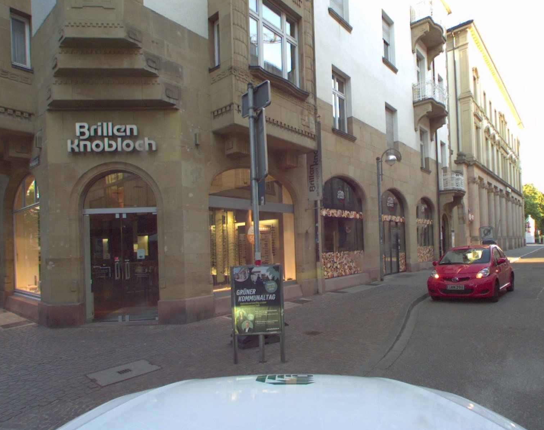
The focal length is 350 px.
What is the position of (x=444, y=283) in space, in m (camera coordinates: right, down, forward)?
(4.41, 1.72, 8.65)

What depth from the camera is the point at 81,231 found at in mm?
6989

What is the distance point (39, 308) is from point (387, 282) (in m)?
10.3

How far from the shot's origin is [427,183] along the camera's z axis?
18054mm

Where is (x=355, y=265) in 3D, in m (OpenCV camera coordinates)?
(3.05, 1.81, 12.39)

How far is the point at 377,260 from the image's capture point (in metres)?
13.2

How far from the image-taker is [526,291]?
31.8ft

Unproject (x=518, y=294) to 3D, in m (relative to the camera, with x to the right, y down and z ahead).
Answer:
(6.73, 2.13, 9.19)

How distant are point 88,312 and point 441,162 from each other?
761 inches

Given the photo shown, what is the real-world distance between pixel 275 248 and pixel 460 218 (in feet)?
66.2

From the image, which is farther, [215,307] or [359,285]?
[359,285]

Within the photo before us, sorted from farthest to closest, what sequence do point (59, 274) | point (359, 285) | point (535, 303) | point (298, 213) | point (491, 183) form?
point (491, 183) → point (359, 285) → point (298, 213) → point (535, 303) → point (59, 274)

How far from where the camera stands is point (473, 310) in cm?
724

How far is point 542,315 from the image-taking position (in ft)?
21.4

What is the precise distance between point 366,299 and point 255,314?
5014mm

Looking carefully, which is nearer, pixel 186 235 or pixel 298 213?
pixel 186 235

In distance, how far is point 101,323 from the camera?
677cm

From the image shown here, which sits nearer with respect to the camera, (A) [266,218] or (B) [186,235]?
(B) [186,235]

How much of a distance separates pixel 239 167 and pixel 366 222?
638cm

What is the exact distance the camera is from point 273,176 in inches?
369

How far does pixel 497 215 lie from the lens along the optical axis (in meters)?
33.9

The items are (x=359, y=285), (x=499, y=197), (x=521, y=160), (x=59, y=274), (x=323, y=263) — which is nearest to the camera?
(x=59, y=274)

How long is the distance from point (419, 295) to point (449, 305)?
3.83 feet
